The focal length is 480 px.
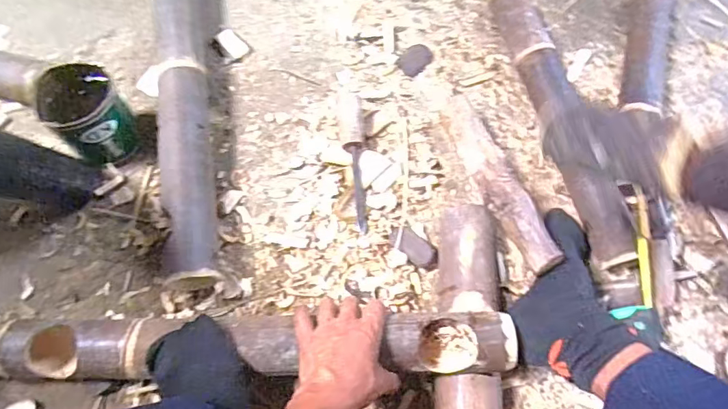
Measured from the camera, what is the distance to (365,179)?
27.41 inches

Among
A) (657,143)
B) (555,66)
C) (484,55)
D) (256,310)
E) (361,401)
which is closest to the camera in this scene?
(657,143)

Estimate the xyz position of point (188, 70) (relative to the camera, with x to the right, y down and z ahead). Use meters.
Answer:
(-0.252, -0.193, 0.687)

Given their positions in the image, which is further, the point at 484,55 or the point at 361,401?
the point at 484,55

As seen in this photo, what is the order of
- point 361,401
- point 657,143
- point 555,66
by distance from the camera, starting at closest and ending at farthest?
point 657,143
point 361,401
point 555,66

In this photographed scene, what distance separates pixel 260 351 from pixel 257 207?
21.7cm

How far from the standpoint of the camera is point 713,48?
805 mm

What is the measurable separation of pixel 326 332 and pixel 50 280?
1.310 ft

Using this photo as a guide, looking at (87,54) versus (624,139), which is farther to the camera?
(87,54)

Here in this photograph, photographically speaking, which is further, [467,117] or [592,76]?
[592,76]

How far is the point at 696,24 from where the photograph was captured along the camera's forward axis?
0.819m

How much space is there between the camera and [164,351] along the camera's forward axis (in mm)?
535

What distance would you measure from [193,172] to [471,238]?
0.375 meters

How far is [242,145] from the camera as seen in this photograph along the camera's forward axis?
0.720 m

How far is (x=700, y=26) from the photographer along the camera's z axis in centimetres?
81.9

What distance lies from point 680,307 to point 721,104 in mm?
356

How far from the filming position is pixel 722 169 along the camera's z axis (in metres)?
0.303

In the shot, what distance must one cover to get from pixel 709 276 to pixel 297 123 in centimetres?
62.8

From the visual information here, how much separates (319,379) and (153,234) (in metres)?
0.347

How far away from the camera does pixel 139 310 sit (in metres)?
0.636

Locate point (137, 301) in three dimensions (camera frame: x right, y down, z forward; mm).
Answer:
(-304, 130, 641)

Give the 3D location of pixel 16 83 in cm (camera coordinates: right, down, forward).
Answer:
(-48.5, -16.9, 66.8)

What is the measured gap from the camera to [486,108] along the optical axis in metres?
0.755
